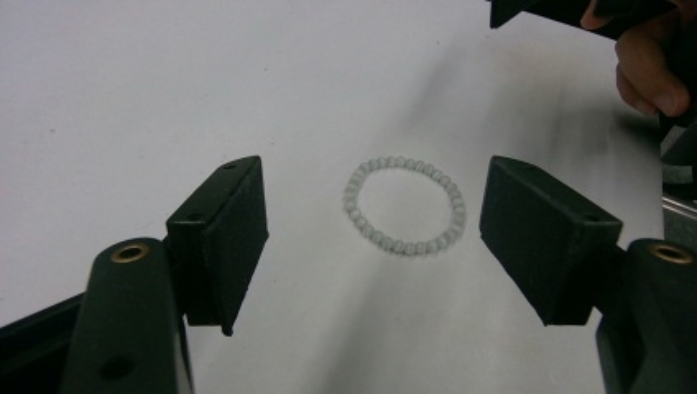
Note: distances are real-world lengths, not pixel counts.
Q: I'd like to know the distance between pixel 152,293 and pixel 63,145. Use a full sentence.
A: As the crow flies, pixel 152,293 to pixel 63,145 is 7.9 inches.
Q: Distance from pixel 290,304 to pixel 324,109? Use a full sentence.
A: The distance of pixel 324,109 from pixel 290,304 is about 5.2 inches.
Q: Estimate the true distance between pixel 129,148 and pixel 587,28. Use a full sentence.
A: The direct distance between pixel 129,148 and pixel 587,28 works out to 10.6 inches.
